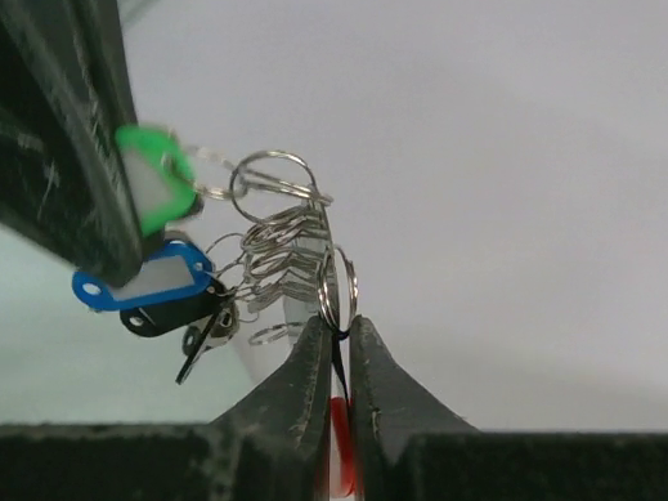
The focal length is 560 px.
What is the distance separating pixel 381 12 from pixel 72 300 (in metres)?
0.474

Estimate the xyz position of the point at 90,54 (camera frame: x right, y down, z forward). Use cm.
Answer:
(-4.5, -3.7, 10.5)

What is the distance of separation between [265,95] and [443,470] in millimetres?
732

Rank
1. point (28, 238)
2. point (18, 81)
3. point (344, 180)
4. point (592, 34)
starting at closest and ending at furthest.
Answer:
1. point (18, 81)
2. point (28, 238)
3. point (592, 34)
4. point (344, 180)

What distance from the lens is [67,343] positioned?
0.530 m

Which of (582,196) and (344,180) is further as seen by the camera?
(344,180)

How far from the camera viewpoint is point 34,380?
481 millimetres

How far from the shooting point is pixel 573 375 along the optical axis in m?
0.581

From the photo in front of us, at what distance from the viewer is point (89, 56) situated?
0.104 meters

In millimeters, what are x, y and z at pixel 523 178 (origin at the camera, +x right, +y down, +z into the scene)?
(205, -78, 598)

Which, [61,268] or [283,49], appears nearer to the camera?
[61,268]

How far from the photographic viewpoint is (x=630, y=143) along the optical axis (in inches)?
21.75

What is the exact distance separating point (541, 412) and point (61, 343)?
0.498 metres

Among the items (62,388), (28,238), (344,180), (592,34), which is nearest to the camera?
(28,238)

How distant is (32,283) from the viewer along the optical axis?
1.754 feet

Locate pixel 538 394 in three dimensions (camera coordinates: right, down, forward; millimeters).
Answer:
(224, 158, 596)

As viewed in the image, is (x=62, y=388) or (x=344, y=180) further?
(x=344, y=180)

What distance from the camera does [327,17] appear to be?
689 millimetres

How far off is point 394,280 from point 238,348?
237mm

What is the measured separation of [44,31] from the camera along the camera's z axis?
0.093 metres

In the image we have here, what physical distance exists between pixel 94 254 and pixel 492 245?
1.777 feet

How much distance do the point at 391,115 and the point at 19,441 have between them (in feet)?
2.143

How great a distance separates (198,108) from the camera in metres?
0.769
